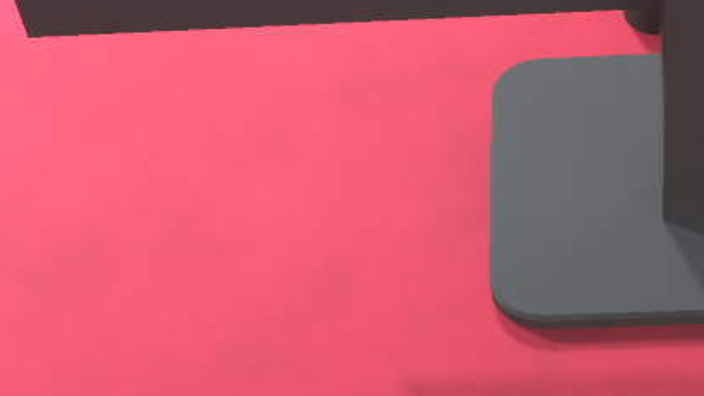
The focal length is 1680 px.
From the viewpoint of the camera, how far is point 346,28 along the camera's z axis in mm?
918

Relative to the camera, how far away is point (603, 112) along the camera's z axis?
839 mm

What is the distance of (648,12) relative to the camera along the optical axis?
0.873m

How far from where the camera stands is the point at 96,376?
78.6 cm

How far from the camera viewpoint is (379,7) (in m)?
0.732

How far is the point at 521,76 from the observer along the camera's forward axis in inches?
33.98

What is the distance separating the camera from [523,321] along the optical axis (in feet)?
2.517
